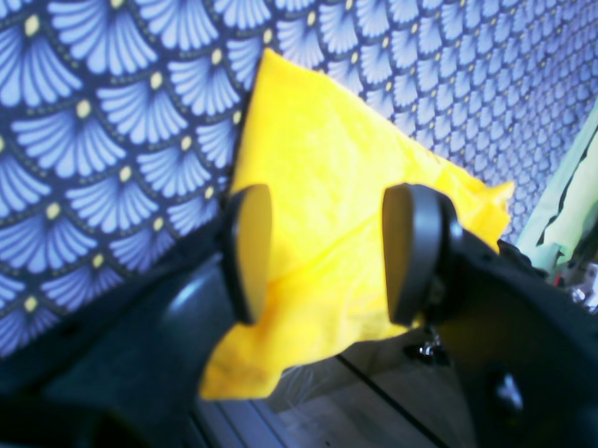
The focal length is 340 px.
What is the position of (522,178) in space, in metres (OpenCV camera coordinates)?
(0.332, -0.068, 0.472)

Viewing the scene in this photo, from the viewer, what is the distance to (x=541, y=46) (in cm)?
34.1

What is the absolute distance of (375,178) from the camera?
21.2 cm

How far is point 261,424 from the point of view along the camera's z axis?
0.306 metres

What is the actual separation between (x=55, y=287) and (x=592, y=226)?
1.511 metres

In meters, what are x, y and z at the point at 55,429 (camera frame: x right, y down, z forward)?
(-0.030, 0.025, 0.044)

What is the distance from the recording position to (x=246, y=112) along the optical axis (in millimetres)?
169

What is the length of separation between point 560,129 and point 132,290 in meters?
0.607

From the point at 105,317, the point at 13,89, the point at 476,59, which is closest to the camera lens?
the point at 105,317

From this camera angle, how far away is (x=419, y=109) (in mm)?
254

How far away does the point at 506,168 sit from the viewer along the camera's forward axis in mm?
422

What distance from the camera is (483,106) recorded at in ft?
1.049

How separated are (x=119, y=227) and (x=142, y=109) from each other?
51 mm

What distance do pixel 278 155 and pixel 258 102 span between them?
0.086 feet

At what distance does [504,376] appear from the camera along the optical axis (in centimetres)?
6.7

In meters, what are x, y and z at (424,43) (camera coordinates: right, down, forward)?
(0.087, -0.125, 0.227)

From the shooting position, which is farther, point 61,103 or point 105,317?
point 61,103

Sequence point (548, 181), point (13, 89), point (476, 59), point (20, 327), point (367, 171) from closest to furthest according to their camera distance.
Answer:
point (13, 89), point (20, 327), point (367, 171), point (476, 59), point (548, 181)

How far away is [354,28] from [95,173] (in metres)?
0.150

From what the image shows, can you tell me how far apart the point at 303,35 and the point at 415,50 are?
9.6 cm

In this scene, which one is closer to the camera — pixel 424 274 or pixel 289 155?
pixel 424 274

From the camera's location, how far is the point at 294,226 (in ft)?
0.574

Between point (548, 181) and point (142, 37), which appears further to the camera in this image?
point (548, 181)
